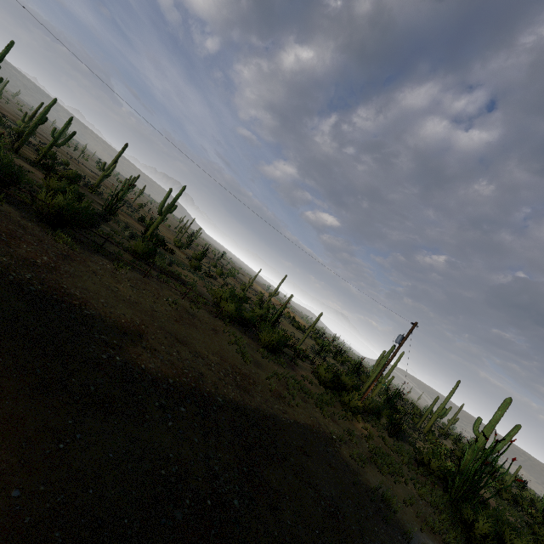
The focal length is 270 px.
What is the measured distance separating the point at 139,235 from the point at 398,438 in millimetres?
36432

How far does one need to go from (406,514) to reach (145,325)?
12.6 metres

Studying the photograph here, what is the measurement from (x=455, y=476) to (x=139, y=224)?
2073 inches

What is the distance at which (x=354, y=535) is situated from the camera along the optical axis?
7.12 m

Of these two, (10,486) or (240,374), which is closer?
(10,486)

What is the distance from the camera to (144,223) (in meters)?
54.0

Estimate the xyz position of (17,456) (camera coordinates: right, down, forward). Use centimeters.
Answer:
(-327, 237, 349)

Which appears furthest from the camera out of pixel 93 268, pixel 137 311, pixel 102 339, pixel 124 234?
pixel 124 234

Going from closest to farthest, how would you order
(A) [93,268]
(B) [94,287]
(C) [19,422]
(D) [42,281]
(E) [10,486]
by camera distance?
1. (E) [10,486]
2. (C) [19,422]
3. (D) [42,281]
4. (B) [94,287]
5. (A) [93,268]

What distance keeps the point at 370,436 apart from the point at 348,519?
10.3 metres

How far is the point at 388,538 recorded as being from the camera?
8.23 m

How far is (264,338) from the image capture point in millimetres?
19078

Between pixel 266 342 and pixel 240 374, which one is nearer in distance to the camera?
pixel 240 374

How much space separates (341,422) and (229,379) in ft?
30.4

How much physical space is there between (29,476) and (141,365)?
3.82 m

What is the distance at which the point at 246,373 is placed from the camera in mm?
12664

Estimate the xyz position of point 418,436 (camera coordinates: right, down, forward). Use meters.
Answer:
(18.72, 20.99, 34.72)

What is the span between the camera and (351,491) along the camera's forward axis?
368 inches

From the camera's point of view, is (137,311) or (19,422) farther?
(137,311)

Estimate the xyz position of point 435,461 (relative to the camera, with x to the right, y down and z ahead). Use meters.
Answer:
(10.95, 12.71, 18.20)

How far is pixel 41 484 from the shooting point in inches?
134

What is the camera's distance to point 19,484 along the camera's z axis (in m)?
3.26

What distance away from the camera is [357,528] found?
7543mm
